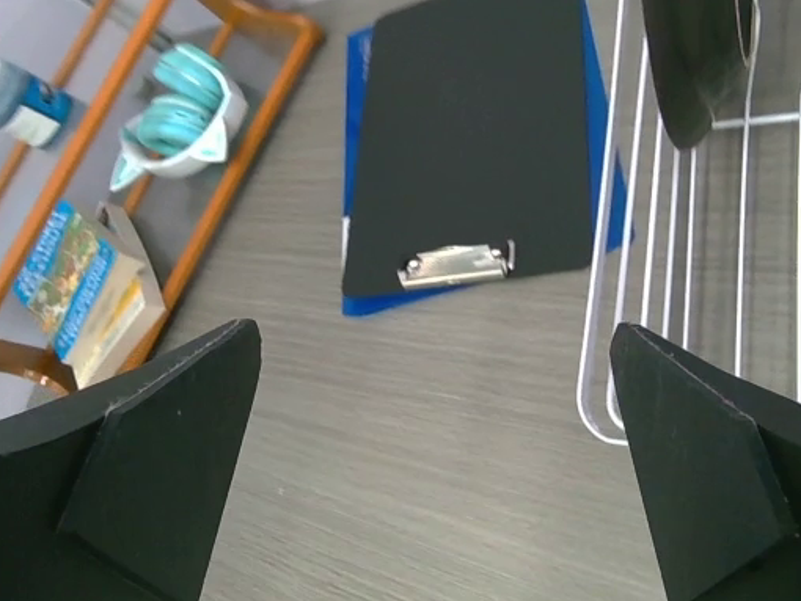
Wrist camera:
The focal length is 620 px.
Which thirds line would the brown plate at <693, 8> have to cross the centre of the frame to reach: left or right?
[A] right [B] left
Answer:
[B]
The rack at <756, 228> should sit in the middle of the final image. Adding canvas is not allowed, only trimming: which side, left or right?
[A] right [B] left
Answer:
[B]
